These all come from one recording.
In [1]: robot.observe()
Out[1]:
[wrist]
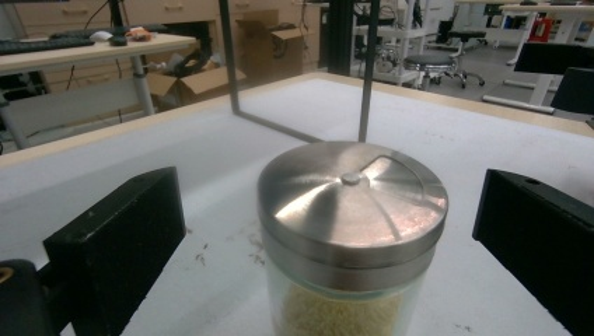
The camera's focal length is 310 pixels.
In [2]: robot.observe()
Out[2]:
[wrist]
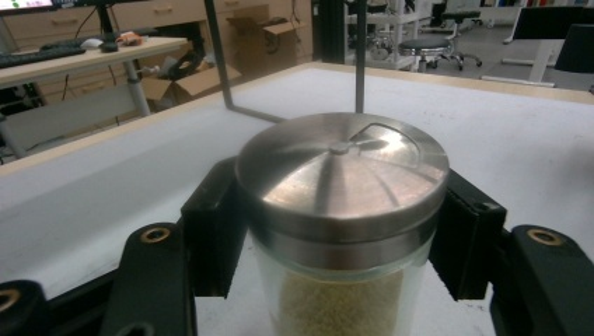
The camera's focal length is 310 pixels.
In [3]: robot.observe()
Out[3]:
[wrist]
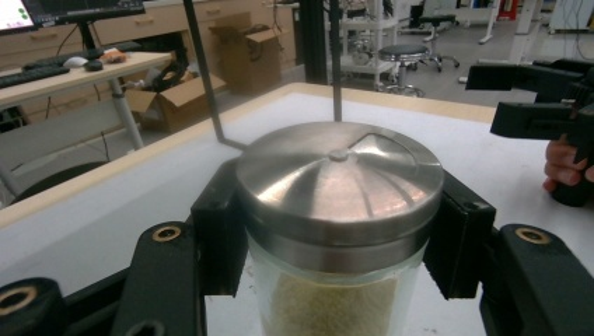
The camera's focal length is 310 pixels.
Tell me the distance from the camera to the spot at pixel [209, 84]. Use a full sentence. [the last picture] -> The distance between the camera and the spot at pixel [209, 84] comes out to 15.8 inches.
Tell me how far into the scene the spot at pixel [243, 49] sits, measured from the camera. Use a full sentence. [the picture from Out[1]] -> The scene depth at the spot at pixel [243, 49] is 103.9 inches.
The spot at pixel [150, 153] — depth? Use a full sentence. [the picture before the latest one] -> The range from the camera to the spot at pixel [150, 153] is 12.1 inches.
